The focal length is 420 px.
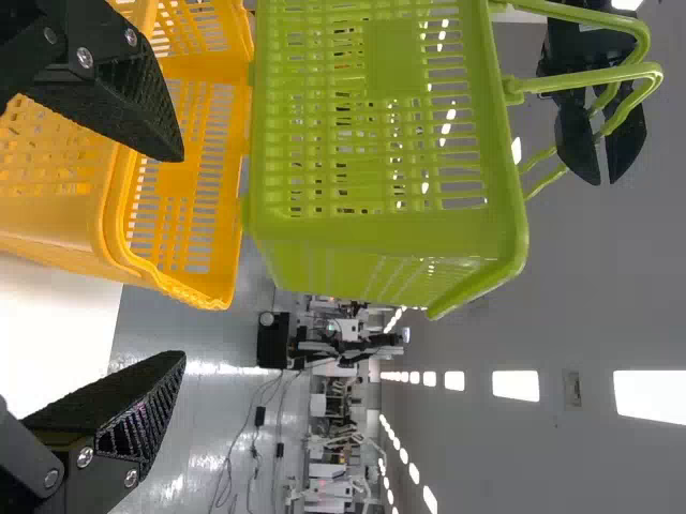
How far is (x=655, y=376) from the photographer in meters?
2.325

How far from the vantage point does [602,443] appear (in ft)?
9.292

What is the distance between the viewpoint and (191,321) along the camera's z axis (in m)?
2.659

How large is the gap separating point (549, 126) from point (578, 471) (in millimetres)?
2901

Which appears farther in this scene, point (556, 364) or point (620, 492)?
point (556, 364)

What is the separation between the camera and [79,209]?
0.272m

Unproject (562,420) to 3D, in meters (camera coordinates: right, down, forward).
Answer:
(1.728, 1.343, 3.378)

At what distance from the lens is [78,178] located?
0.281 m

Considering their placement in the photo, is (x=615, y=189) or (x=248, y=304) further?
(x=248, y=304)

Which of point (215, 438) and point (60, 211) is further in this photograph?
point (215, 438)

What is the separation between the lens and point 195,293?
14.97 inches

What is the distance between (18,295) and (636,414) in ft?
9.925

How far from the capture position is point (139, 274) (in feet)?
0.986

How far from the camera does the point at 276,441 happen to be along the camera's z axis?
559.3 cm

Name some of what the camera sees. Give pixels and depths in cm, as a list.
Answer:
- yellow basket (65, 218): 27.3 cm

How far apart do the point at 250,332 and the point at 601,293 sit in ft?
9.934

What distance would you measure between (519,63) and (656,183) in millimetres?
2845

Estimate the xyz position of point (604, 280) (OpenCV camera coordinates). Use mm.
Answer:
(1781, 178, 2915)
